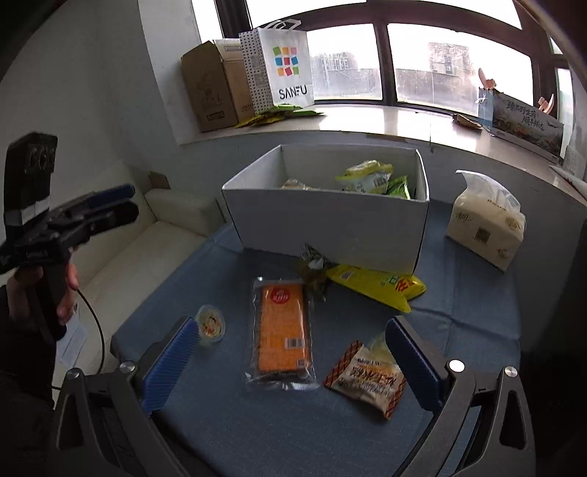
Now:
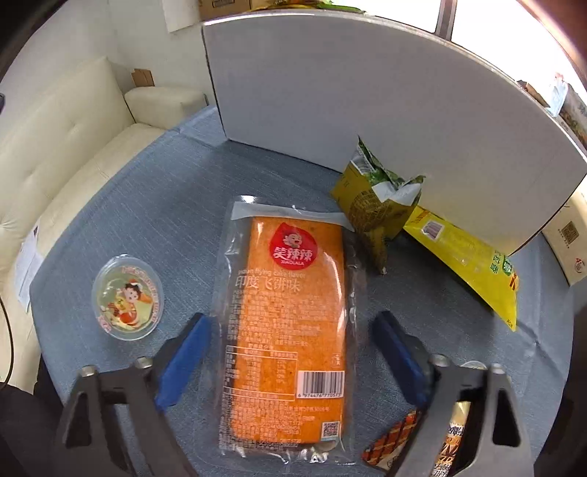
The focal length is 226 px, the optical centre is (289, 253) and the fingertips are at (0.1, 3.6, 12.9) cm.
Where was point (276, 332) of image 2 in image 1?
[275, 325]
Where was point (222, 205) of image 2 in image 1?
[248, 282]
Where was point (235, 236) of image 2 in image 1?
[256, 294]
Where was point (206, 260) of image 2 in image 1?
[244, 306]
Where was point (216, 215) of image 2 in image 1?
[246, 287]
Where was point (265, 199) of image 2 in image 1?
[267, 277]
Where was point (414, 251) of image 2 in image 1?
[341, 287]
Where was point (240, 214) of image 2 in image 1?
[257, 285]
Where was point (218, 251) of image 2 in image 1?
[249, 302]
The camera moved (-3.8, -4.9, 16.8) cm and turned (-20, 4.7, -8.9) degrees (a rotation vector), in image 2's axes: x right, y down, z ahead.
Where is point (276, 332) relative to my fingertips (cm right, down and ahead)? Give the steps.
In image 1: (275, 325)
Lens distortion: small
Corrected for the turn = (275, 325) rotated by (20, -4.7, 8.9) degrees = (253, 240)
Parallax in y = 240 − 332 = -92 px
Pixels from centre = 240 − 253 = -13 px
Depth = (focal length × move down − pixels from centre × move ahead) ÷ parallax = (226 × (-4.9) − (-13) × 16.8) ÷ (-92) = (-1107.4 − (-218.4)) ÷ (-92) = -889 ÷ (-92) = 9.7 cm
Right of the camera = (x − centre x) × depth ÷ focal length = (276 − 289) × 9.7 ÷ 226 = -0.6 cm
Down from the camera = (y − centre y) × depth ÷ focal length = (332 − 253) × 9.7 ÷ 226 = 3.4 cm
From the fingertips = (right, down, depth) − fingertips = (-0.6, 3.4, 9.7) − (0.1, 3.6, 12.9) = (-0.7, -0.2, -3.2) cm
If I closed now, would that point be between the fingertips? maybe
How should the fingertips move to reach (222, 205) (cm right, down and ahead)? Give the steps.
In image 1: (248, 282)
Lens distortion: too large to triangulate
Estimated depth ≈ 15.6 cm
Right of the camera ≈ -4.8 cm
Down from the camera ≈ -3.5 cm
From the fingertips = (right, down, depth) − fingertips = (-4.8, -3.5, 15.6) − (0.1, 3.6, 12.9) = (-4.9, -7.1, 2.7) cm
If I closed now, would that point be between the fingertips? no
